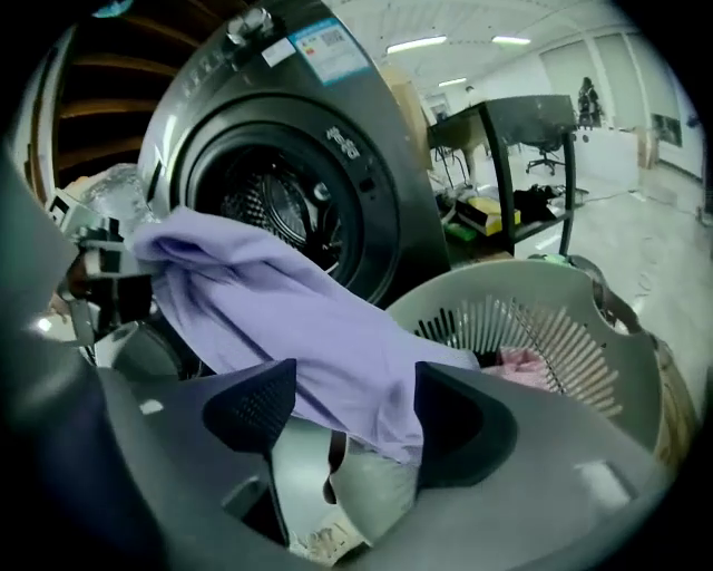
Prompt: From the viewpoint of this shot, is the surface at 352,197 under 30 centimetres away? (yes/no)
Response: yes

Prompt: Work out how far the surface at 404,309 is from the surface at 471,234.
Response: approximately 67.9 centimetres

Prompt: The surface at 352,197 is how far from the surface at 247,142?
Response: approximately 18.6 centimetres

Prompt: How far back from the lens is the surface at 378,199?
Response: approximately 22.5 centimetres

